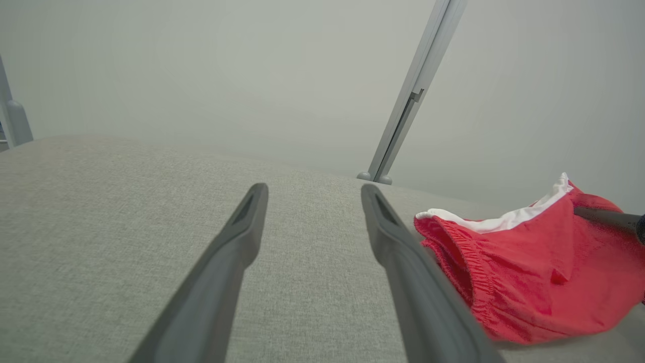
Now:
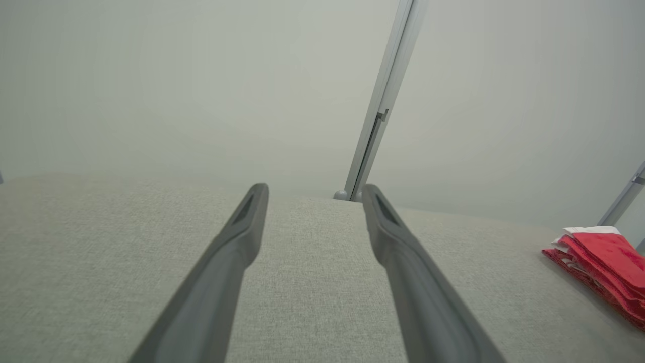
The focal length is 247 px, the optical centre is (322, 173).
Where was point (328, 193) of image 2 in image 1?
[353, 173]
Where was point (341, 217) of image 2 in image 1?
hidden
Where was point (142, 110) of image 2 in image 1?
[170, 76]
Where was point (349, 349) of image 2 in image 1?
[389, 332]
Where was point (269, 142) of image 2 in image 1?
[296, 116]
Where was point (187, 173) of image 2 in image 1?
[211, 143]
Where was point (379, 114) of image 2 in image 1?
[412, 94]
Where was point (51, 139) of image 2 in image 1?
[81, 102]
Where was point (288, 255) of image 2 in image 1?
[321, 230]
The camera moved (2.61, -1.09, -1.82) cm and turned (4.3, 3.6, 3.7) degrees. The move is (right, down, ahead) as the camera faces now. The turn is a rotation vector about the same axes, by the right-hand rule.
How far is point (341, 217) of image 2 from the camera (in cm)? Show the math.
In image 1: hidden, so can't triangulate
Depth by eye ~ 39.0 cm
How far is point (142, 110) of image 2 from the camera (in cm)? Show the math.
In image 1: (170, 76)
Lens distortion: small
With the camera's turn undone = (170, 76) rotated by (-4.3, -3.6, -3.7) degrees = (146, 104)
Disparity in y = 104 - 110 = -6 px, too small to triangulate
Depth by eye ~ 60.0 cm
